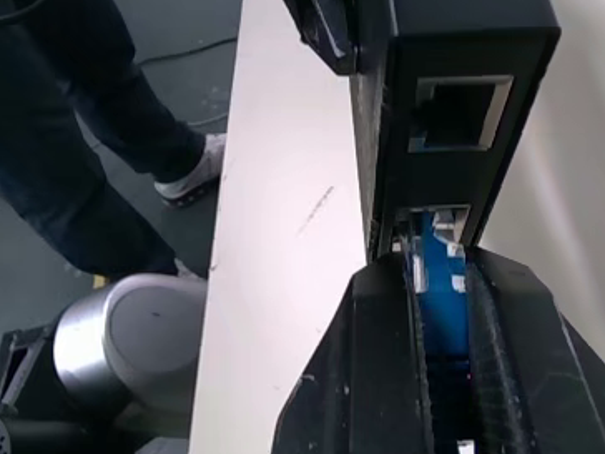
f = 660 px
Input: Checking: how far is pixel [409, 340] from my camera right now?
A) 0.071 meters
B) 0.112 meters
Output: A
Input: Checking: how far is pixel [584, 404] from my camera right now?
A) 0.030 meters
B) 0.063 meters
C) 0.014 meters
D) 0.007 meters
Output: B
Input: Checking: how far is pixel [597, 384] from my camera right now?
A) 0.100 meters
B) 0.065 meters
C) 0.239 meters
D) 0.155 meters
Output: B
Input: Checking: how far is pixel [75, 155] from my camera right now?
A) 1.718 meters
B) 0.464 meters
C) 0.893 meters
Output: C
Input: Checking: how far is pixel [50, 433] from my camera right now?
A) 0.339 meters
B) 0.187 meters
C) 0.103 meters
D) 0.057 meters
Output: A
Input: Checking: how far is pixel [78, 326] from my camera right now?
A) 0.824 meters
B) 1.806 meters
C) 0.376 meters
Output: C
